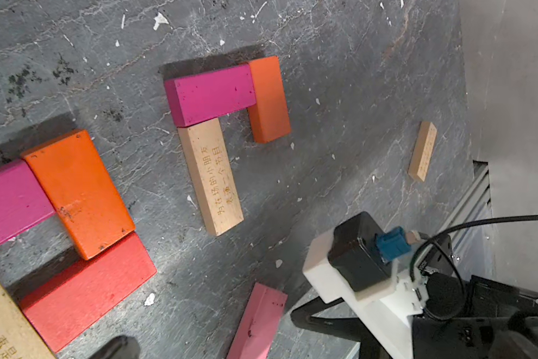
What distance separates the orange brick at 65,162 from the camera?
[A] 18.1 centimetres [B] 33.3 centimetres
[A] 18.1 centimetres
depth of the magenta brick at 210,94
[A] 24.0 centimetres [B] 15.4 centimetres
[A] 24.0 centimetres
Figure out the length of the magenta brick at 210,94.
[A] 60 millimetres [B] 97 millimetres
[A] 60 millimetres
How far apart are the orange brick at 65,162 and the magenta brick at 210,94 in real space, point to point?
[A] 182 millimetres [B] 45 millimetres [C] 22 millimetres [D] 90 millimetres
[D] 90 millimetres
